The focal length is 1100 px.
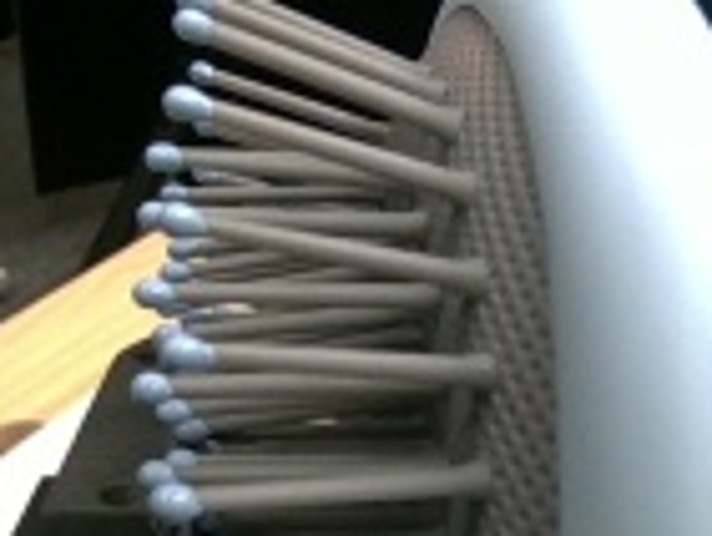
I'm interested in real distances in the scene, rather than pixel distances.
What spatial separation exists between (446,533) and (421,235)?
0.023m

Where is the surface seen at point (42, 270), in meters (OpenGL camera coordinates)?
(-0.512, -0.006, -1.780)

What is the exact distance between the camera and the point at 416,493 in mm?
75

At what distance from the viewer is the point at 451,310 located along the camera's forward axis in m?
0.080

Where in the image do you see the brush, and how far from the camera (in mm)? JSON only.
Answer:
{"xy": [623, 442], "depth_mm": 62}

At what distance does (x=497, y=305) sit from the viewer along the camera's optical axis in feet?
0.248

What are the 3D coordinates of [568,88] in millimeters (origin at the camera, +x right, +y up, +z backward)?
(13, 11, -70)

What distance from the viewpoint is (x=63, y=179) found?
5.727 feet

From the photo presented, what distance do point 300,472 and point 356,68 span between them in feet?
0.109

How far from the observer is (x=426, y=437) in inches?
3.17

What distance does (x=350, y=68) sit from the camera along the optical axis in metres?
0.090

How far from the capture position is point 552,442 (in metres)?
0.068

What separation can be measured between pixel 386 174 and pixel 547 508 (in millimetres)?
29

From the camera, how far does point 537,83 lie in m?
0.073
